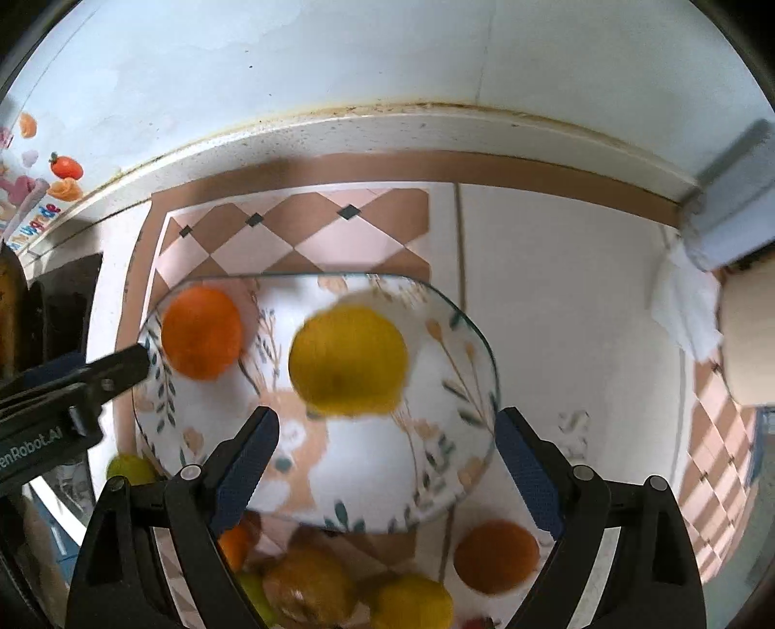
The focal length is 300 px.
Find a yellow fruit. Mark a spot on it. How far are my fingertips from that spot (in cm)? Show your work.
Where the fingertips would meet: pixel (388, 411), depth ≈ 12.9 cm
Yellow fruit: pixel (348, 361), depth ≈ 13.0 cm
Forward = object depth - fingertip depth = 13.0 - 12.9 = 0.1 cm
Right of the fingertips ≈ -1.7 cm
Down from the fingertips ≈ -2.2 cm
Total distance = sqrt(forward^2 + right^2 + down^2) = sqrt(0.1^2 + (-1.7)^2 + (-2.2)^2) = 2.8 cm
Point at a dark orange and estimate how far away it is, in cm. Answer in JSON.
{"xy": [200, 326], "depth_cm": 15.3}
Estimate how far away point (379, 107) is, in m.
0.181
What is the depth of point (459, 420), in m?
0.170
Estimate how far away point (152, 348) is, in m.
0.192
